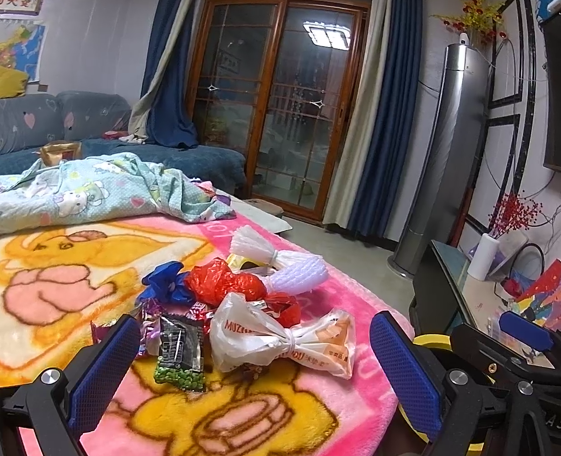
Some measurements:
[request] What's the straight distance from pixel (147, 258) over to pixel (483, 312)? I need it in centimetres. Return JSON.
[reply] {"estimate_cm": 103.3}
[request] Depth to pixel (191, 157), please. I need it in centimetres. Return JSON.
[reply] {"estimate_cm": 193.4}
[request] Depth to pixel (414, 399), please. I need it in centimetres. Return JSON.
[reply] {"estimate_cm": 7.5}
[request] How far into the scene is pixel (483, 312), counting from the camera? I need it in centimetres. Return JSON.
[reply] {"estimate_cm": 77.2}
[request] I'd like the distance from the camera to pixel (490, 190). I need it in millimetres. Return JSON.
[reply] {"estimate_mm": 1503}
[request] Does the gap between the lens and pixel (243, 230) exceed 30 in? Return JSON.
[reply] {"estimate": false}
